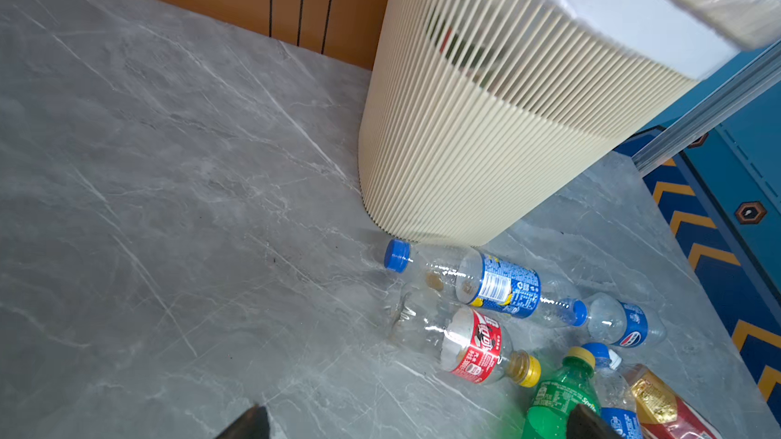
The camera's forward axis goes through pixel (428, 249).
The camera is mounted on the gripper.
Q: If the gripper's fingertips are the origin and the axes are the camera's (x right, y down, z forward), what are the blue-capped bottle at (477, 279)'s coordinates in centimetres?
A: (6.1, -1.9, 22.7)
